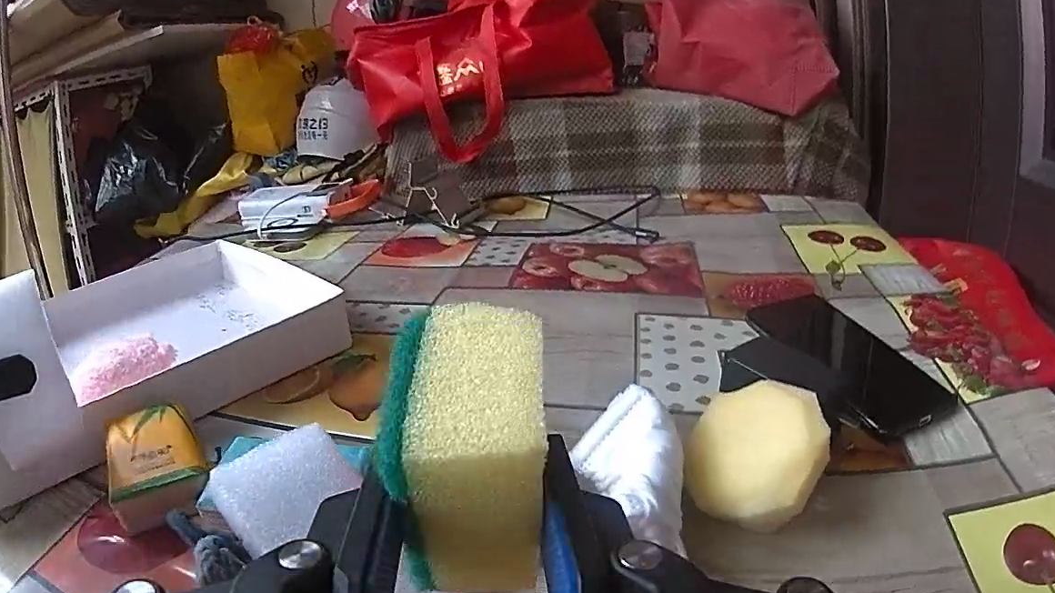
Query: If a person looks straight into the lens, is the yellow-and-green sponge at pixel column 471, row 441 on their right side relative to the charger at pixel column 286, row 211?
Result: no
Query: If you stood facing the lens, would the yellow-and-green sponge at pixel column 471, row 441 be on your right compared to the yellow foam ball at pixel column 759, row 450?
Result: yes
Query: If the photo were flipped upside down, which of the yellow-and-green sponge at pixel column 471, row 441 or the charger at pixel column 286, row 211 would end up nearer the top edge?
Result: the yellow-and-green sponge
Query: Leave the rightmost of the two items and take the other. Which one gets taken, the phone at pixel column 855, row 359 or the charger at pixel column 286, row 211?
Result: the charger
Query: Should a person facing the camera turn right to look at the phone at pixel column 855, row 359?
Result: no
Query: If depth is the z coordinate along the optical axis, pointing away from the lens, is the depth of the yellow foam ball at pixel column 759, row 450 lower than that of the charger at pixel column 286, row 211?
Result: yes
